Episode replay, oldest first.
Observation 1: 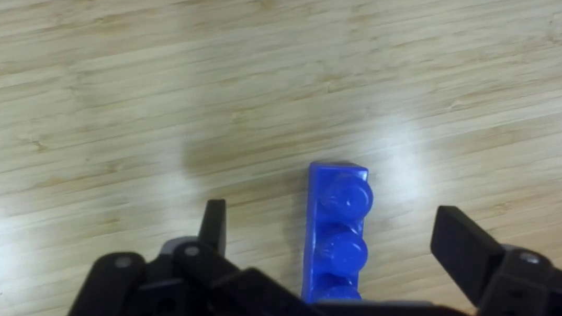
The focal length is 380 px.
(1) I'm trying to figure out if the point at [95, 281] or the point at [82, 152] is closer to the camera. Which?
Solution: The point at [95, 281], by the look of it.
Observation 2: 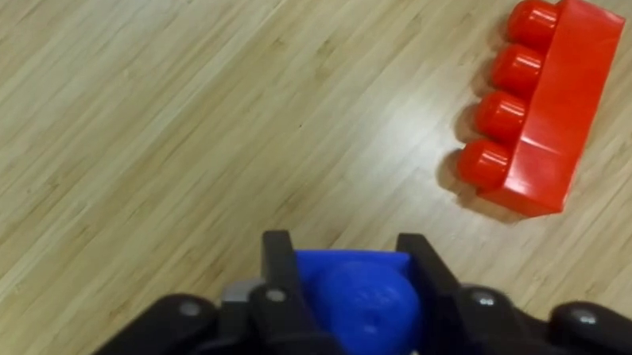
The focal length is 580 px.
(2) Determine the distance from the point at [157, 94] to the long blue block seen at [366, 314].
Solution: It comes to 24.8 cm.
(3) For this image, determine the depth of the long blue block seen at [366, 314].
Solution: I'd say 13.8 cm.
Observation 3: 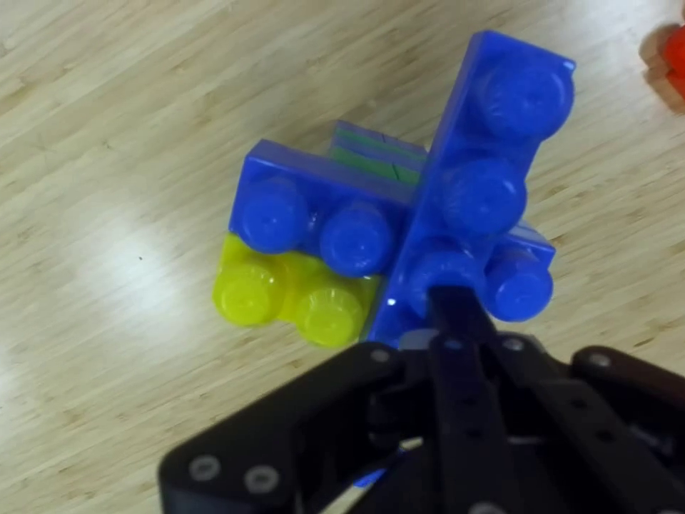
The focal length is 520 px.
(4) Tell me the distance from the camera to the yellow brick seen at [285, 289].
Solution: Estimated at 19.4 cm.
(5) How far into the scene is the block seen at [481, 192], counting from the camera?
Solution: Maybe 15.7 cm.
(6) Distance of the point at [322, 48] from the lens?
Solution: The camera is 33.3 cm from the point at [322, 48].
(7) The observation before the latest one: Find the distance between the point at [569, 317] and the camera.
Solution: Roughly 12.5 cm from the viewpoint.
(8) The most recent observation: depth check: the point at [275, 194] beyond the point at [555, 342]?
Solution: No
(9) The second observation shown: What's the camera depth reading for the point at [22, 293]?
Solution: Its depth is about 31.3 cm.
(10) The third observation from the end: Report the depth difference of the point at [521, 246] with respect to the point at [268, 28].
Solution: 4.2 cm.
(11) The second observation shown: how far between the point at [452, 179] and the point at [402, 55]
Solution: roughly 8.3 cm
